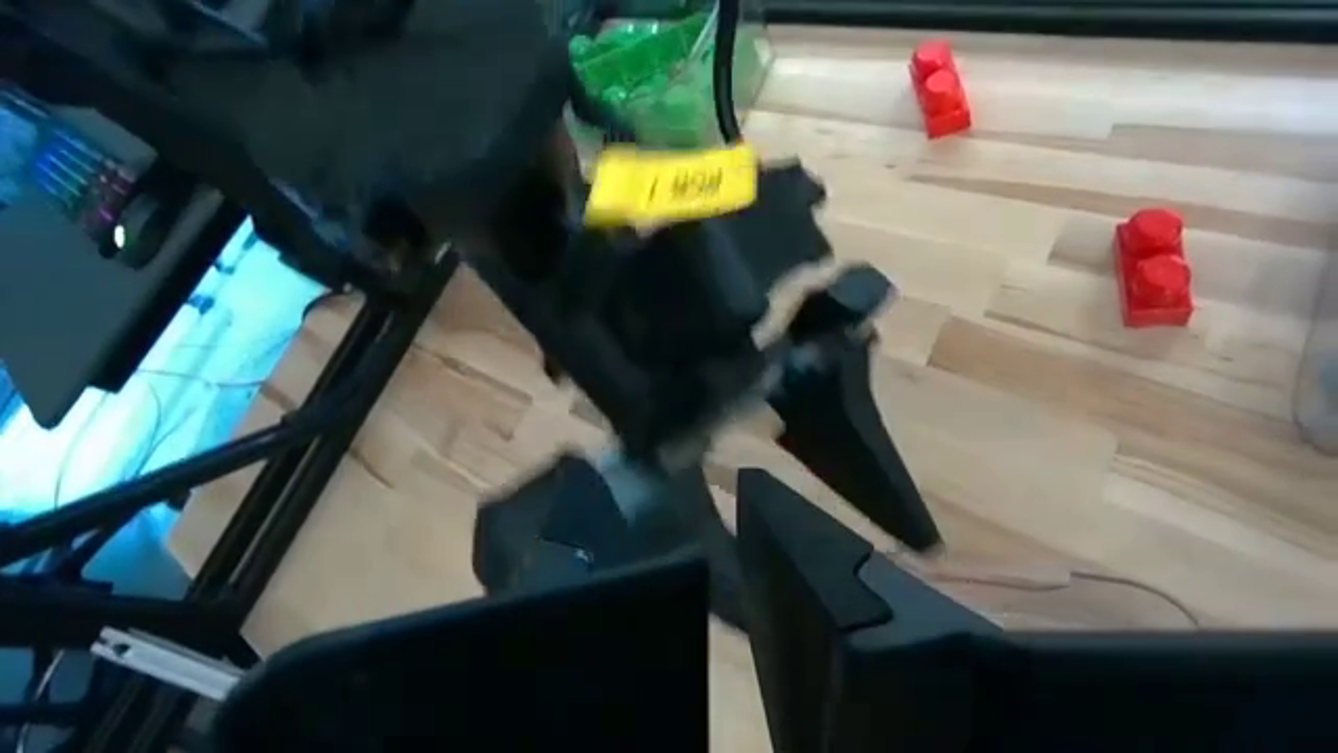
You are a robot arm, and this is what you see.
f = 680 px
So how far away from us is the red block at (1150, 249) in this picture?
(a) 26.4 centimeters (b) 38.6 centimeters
(b) 38.6 centimeters
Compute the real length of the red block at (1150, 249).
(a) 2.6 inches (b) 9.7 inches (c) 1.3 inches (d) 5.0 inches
(a) 2.6 inches
